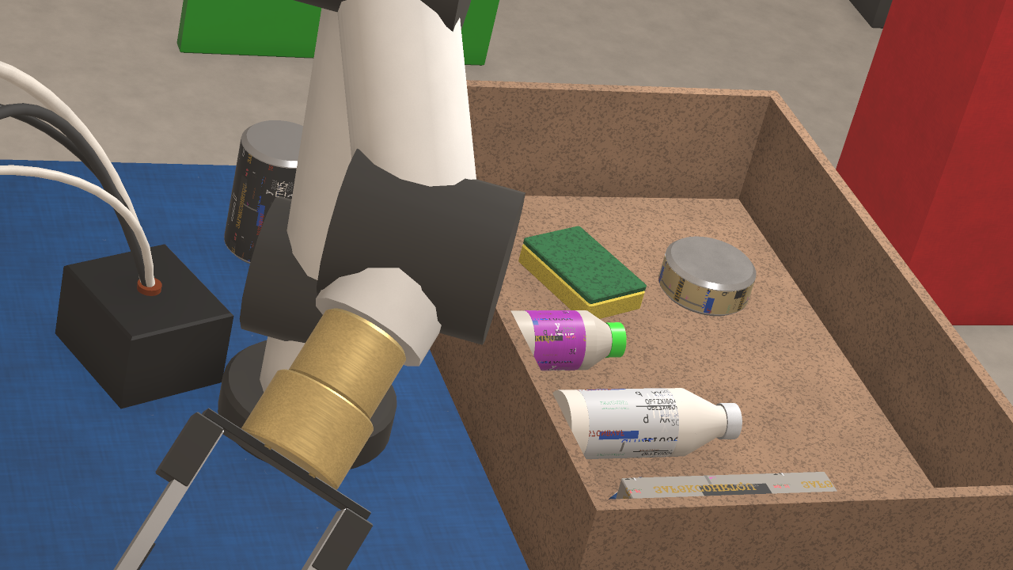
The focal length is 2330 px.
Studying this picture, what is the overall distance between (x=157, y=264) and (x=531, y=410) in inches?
13.24

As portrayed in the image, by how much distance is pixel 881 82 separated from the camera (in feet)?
13.153

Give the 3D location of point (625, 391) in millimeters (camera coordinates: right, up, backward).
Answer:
(96, -86, -1872)

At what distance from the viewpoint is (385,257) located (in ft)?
4.924

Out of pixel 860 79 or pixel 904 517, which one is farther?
pixel 860 79

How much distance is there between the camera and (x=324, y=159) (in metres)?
1.650

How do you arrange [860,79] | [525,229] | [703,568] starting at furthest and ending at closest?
[860,79] > [525,229] > [703,568]

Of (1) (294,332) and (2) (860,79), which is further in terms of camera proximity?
(2) (860,79)

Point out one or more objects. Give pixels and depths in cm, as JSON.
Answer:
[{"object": "sponge", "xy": [582, 272], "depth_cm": 206.1}]

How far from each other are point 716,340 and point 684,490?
1.189 ft

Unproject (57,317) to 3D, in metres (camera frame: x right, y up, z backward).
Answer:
(-0.359, -0.026, -1.861)

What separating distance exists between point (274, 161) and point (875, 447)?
1.853 feet

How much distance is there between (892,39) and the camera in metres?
3.975

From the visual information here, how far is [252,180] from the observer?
1.970 m

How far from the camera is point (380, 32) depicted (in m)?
1.525

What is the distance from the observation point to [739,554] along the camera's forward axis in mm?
1704

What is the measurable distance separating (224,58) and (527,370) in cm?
261.7

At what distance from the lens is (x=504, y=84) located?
213.0cm
